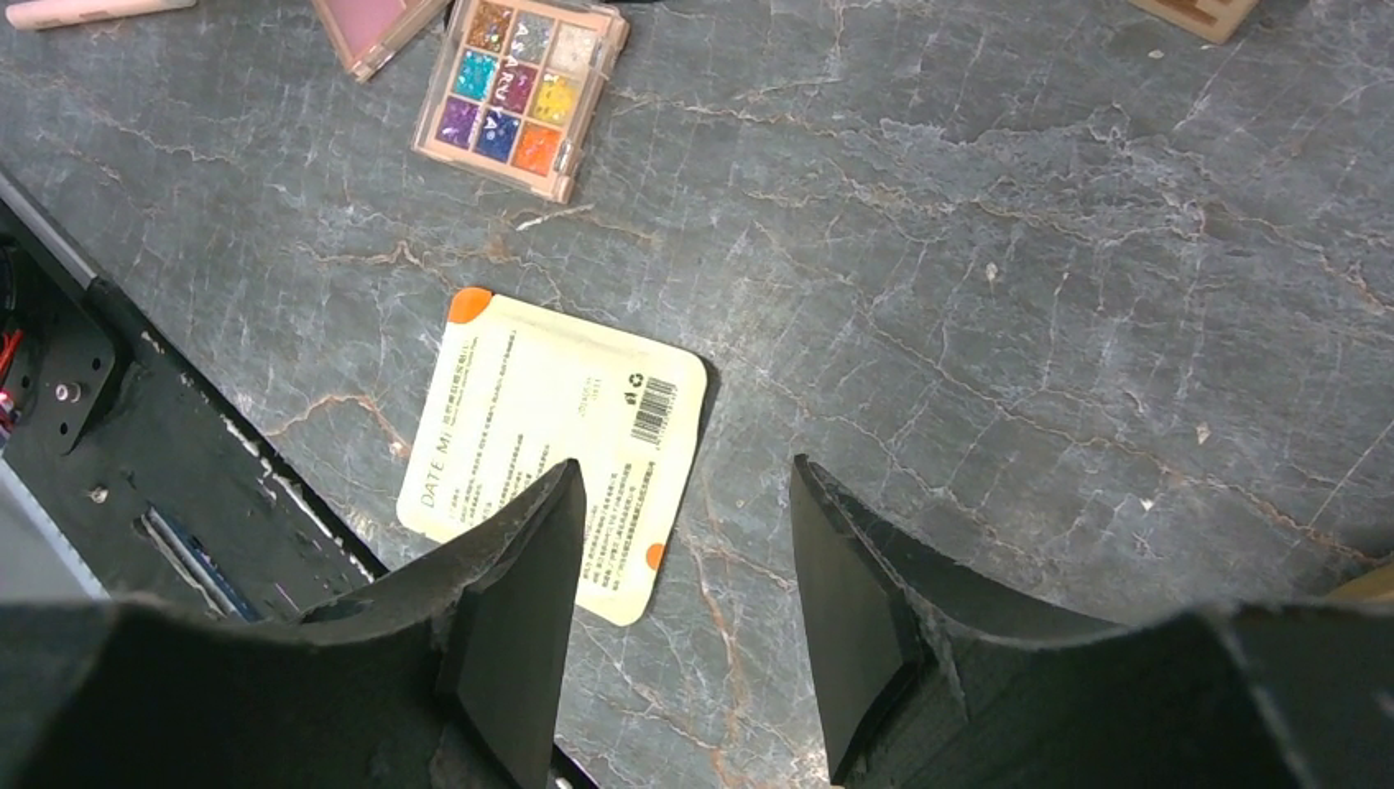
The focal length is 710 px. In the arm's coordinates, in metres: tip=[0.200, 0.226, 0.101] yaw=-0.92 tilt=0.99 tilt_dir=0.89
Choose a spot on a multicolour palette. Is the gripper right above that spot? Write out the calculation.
Multicolour palette: pixel (525, 64)
Spot straight below the gripper: (785, 461)
Offset right in the picture ≈ -0.097 m
Offset up in the picture ≈ 0.149 m
Picture right, in the arm's axes = (cos(yaw), sin(yaw)) = (cos(-0.92), sin(-0.92)) = (0.606, -0.796)
Picture up, in the arm's axes = (-sin(yaw), cos(yaw)) = (0.796, 0.606)
Move = offset right * picture right + offset up * picture up = -0.097 * (0.606, -0.796) + 0.149 * (0.796, 0.606) = (0.060, 0.168) m
Target = tip + move = (0.200, 0.226) + (0.060, 0.168) = (0.260, 0.394) m
Length of the move = sqrt(0.060^2 + 0.168^2) = 0.178 m
Lined up (within 0.02 m)? 0.178 >= 0.02, so no
